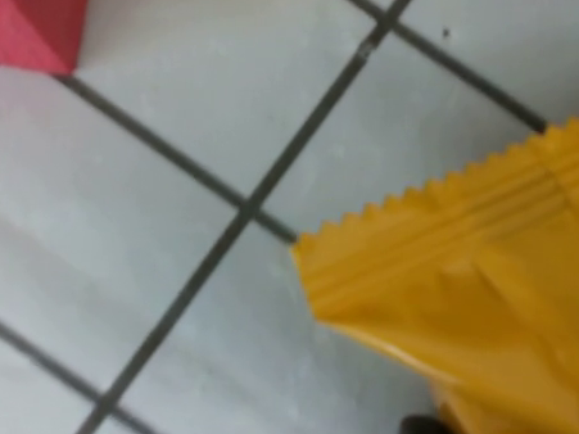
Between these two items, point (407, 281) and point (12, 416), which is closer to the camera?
point (407, 281)

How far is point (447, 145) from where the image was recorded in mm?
139

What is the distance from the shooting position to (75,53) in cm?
13.4

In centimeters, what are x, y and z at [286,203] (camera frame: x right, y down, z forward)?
(0.0, -0.2, 13.5)

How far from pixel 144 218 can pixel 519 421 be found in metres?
0.069

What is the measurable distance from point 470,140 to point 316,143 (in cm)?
2.7

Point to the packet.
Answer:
[533,330]

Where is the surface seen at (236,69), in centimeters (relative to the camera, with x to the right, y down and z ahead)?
(-0.9, -2.5, 13.8)

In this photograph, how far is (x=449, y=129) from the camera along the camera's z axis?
139 mm

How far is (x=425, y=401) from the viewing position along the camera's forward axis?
0.433 ft

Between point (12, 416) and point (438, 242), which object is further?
point (12, 416)

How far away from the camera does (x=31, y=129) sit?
0.134 metres

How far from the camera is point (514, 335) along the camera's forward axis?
10.6cm

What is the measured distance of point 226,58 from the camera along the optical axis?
138mm

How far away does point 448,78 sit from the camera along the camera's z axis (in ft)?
0.461

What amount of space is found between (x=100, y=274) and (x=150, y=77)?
35 millimetres

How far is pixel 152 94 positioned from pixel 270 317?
0.044 metres
